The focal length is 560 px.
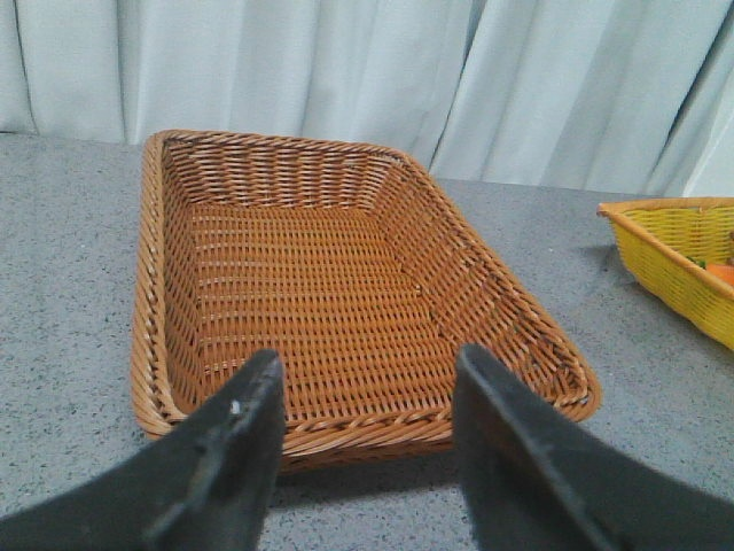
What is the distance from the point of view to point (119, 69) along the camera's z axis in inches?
20.95

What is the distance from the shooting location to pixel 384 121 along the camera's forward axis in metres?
0.621

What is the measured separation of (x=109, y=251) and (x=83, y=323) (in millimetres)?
81

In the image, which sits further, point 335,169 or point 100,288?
point 335,169

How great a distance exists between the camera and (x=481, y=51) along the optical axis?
0.606 m

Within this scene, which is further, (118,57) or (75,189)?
(118,57)

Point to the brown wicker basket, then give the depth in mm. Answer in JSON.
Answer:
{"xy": [344, 432], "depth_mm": 246}

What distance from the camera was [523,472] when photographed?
7.2 cm

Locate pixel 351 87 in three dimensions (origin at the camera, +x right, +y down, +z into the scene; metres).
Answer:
(-0.017, -0.177, 0.610)

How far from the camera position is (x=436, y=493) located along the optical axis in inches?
12.20

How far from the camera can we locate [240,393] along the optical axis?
90 mm

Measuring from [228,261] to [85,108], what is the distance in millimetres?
248

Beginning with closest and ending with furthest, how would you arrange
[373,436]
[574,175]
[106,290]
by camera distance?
1. [373,436]
2. [106,290]
3. [574,175]

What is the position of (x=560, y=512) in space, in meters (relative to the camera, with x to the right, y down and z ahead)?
(0.020, 0.027, 0.060)

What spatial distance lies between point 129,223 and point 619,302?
44.1 centimetres

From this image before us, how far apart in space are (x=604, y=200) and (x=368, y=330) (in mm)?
505

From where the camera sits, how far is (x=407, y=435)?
0.254m

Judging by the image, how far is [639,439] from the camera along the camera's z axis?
38.4cm
